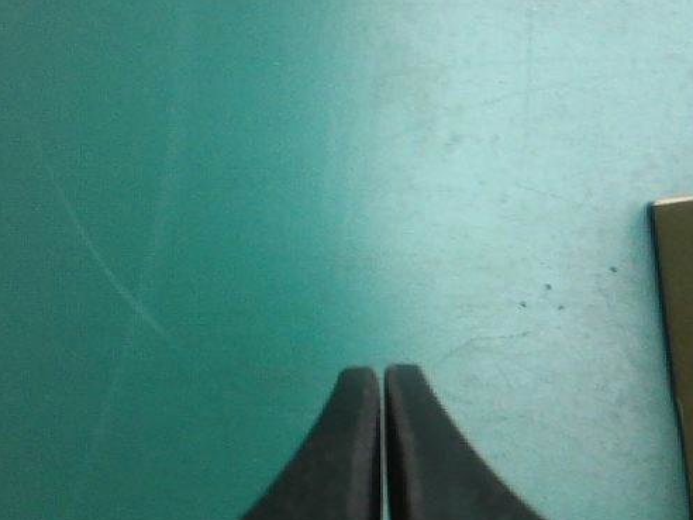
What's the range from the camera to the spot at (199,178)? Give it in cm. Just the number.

31.0

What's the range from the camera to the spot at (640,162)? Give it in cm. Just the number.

30.7

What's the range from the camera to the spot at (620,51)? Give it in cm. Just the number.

30.7

